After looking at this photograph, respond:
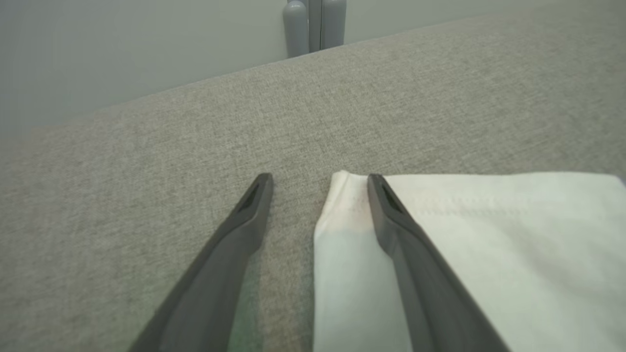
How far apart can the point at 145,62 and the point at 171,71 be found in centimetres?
4.0

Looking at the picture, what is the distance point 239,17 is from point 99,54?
0.218m

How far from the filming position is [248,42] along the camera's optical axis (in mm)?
402

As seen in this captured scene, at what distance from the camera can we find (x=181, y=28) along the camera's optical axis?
0.347 metres

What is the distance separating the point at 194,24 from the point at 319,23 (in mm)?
198

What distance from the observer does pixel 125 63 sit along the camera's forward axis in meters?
0.365

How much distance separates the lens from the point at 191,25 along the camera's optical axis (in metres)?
0.348

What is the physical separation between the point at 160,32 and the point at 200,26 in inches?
2.30

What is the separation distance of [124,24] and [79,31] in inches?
2.35

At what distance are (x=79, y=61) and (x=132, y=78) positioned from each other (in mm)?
69

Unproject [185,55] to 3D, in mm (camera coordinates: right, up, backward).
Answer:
(-210, 187, -386)

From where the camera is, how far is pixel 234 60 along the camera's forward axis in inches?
16.62

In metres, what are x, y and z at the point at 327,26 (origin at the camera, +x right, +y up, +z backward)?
(0.024, 0.239, -0.396)

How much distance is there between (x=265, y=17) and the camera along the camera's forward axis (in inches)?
14.70

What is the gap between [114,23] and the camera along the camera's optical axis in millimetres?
312

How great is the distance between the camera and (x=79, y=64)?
342mm

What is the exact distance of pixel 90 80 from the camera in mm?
369

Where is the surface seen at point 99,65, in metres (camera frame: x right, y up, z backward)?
(-0.332, 0.160, -0.354)
